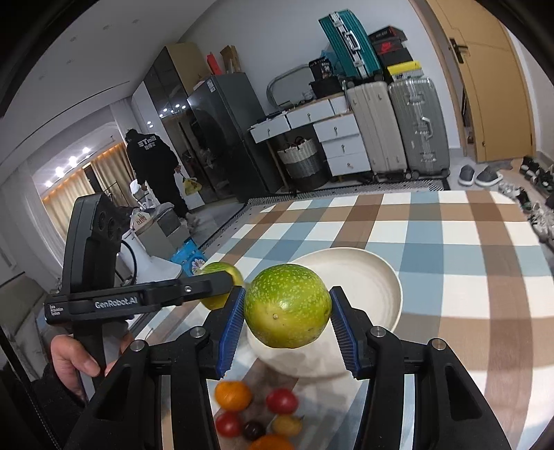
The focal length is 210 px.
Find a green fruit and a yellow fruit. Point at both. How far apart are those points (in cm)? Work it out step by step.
Green fruit: at (287, 302), depth ≈ 9.3 cm
Yellow fruit: at (283, 422), depth ≈ 14.0 cm
Offset across the image ≈ 13.8 cm
Depth offset = 14.0 - 9.3 = 4.7 cm
Straight-line distance = √(offset across the image² + depth offset²) = √(13.8² + 4.7²) = 14.6 cm
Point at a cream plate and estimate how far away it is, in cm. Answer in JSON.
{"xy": [370, 283], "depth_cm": 26.2}
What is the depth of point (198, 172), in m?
2.672
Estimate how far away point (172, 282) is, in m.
0.136
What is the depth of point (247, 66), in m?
1.786
